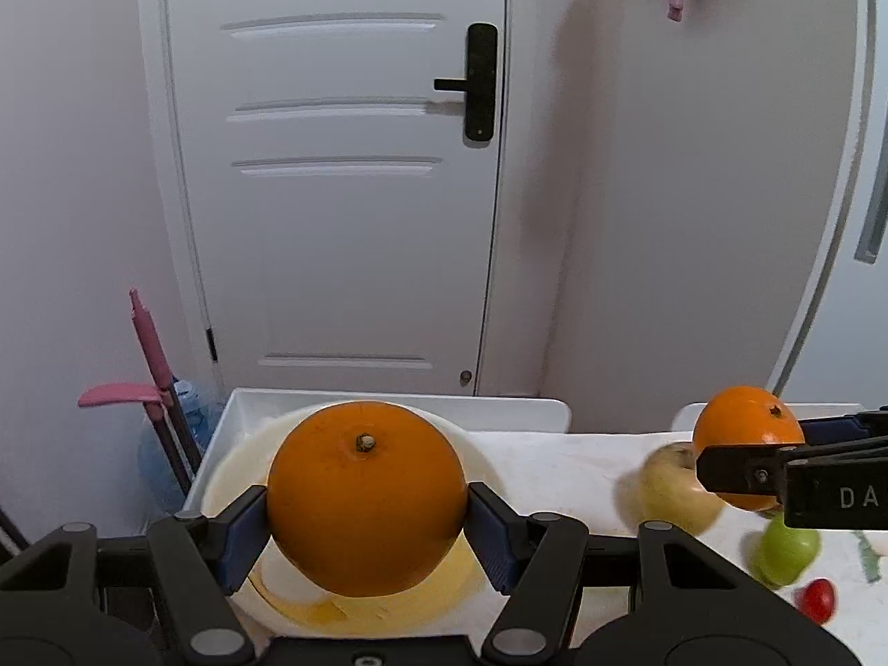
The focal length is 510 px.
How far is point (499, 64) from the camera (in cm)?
95.3
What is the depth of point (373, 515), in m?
0.12
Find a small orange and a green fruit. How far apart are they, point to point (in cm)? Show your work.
Small orange: at (366, 492), depth ~ 12.6 cm
Green fruit: at (785, 551), depth ~ 25.4 cm
Offset across the image ~ 30.7 cm
Depth offset = 25.4 - 12.6 = 12.8 cm
Straight-line distance = sqrt(offset across the image**2 + depth offset**2) = sqrt(30.7**2 + 12.8**2) = 33.3 cm
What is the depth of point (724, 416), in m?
0.18
